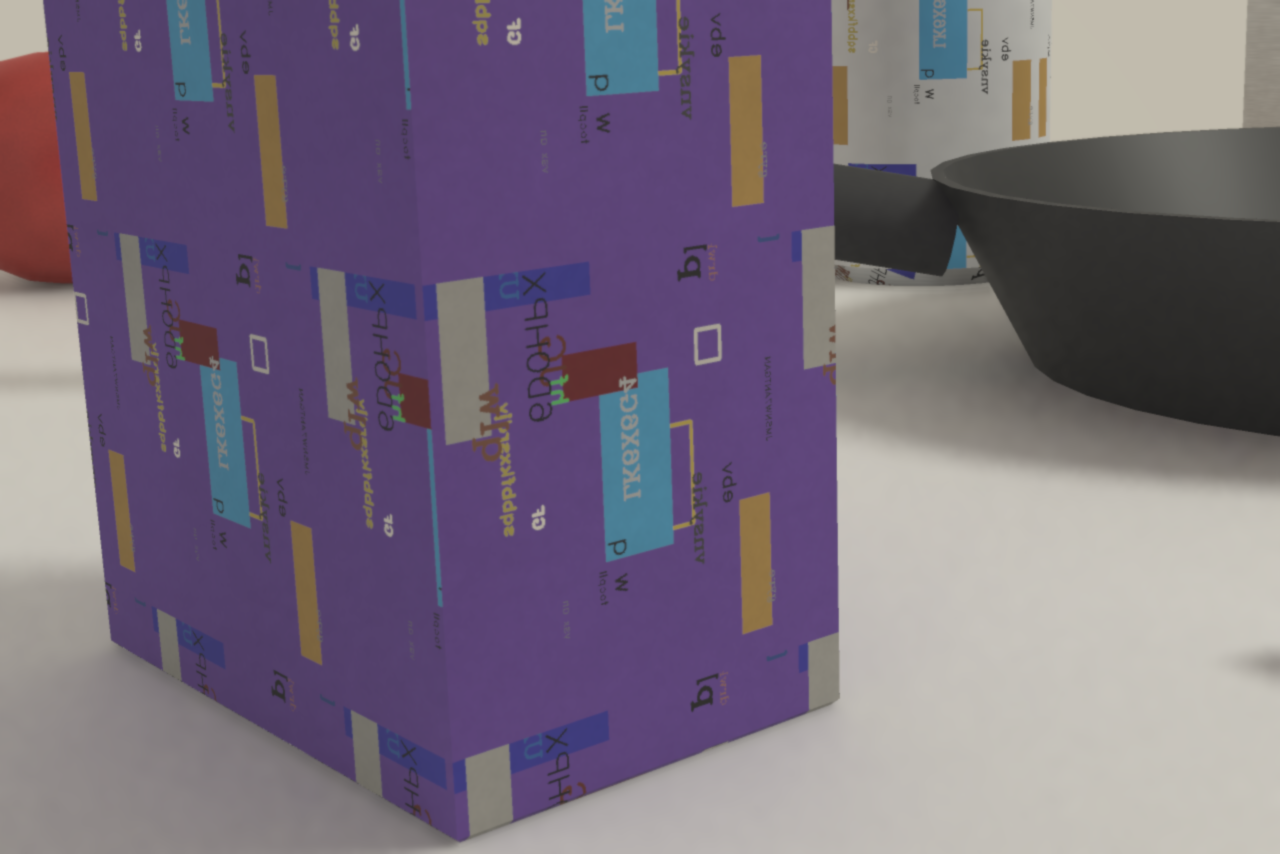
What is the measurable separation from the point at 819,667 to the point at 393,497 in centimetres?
6.3

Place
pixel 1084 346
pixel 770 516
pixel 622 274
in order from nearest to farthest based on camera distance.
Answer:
1. pixel 622 274
2. pixel 770 516
3. pixel 1084 346

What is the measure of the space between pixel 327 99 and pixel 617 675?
0.071 m

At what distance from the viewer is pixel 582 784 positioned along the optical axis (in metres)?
0.206

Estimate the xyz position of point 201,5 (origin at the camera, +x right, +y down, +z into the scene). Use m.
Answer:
(-0.050, -0.048, 0.208)

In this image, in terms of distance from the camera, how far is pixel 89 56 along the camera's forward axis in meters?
0.234

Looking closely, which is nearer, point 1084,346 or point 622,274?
point 622,274

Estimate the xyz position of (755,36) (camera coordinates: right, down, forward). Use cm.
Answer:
(1.3, -4.4, 20.5)

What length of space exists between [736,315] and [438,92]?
4.7 cm

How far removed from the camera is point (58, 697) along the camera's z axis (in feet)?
0.800

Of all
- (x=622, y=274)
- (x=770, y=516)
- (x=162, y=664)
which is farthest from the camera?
(x=162, y=664)

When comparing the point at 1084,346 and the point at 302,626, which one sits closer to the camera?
the point at 302,626

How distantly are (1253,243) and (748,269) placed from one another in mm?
158

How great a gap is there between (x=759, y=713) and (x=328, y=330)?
70mm

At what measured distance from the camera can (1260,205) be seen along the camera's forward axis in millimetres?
524

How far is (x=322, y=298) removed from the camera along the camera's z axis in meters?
0.198

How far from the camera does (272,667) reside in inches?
8.80

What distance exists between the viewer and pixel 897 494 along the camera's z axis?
1.074ft

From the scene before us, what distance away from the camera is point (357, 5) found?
7.20 inches

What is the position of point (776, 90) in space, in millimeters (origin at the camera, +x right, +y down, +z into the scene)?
(16, -38, 209)

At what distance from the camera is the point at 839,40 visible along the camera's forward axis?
0.548 meters

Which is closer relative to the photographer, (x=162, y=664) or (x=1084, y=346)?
(x=162, y=664)

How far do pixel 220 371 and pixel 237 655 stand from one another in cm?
3.7
